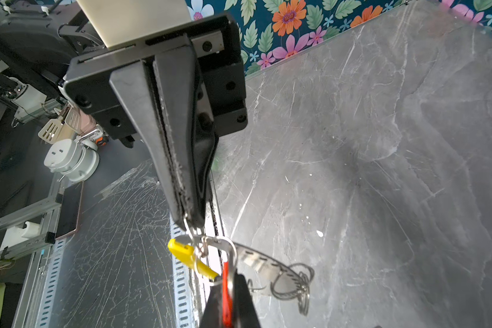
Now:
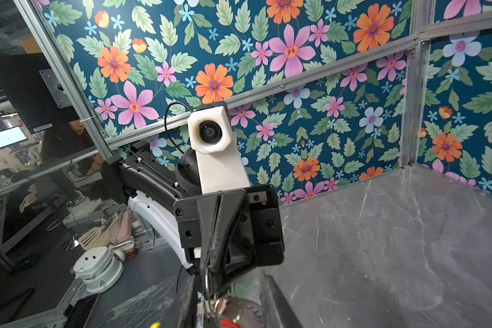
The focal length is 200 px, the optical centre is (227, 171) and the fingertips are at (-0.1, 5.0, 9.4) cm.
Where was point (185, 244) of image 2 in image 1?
[116, 134]
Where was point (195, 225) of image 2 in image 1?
[120, 113]
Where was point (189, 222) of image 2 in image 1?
[109, 112]
